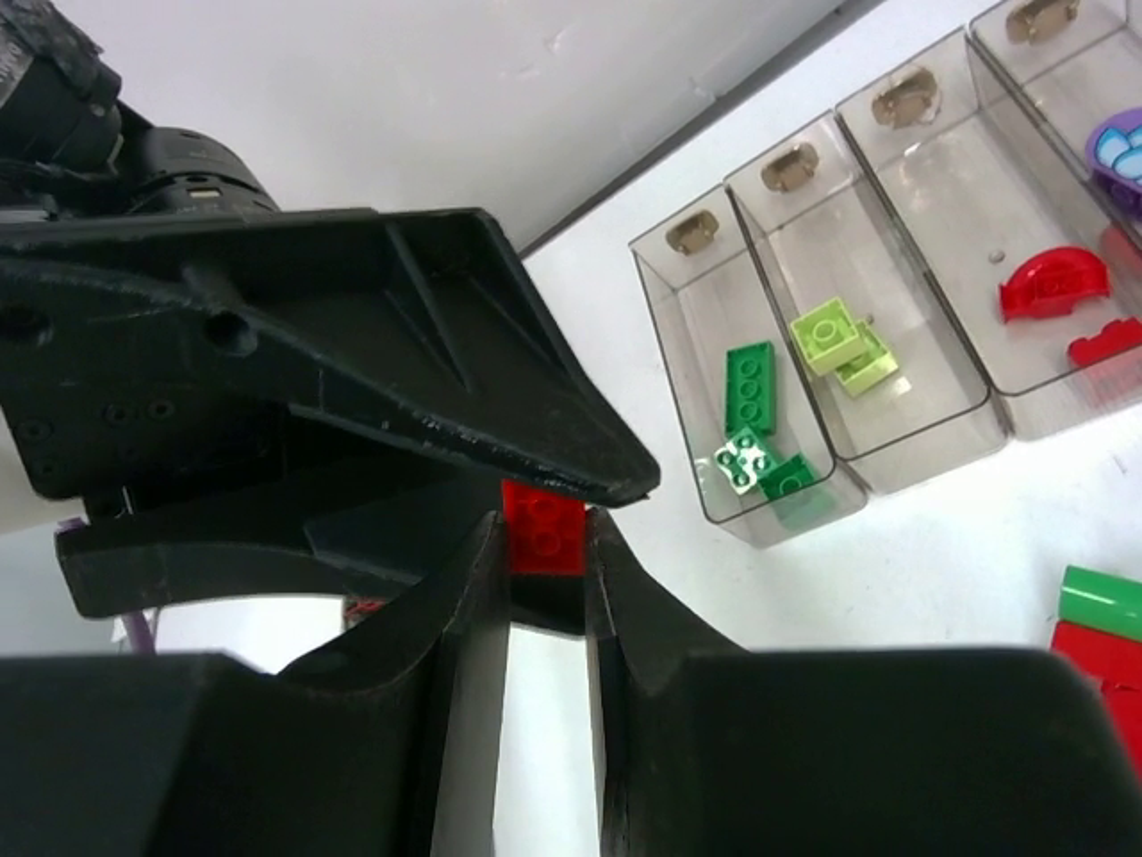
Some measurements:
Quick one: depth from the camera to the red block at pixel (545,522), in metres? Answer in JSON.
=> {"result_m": 0.137}
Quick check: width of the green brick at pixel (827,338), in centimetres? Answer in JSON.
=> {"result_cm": 3.3}
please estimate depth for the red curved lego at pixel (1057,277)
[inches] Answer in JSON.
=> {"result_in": 14.4}
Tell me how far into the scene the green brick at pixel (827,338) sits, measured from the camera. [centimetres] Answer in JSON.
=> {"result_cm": 40.1}
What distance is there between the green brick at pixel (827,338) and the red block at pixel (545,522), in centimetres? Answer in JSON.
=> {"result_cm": 31.2}
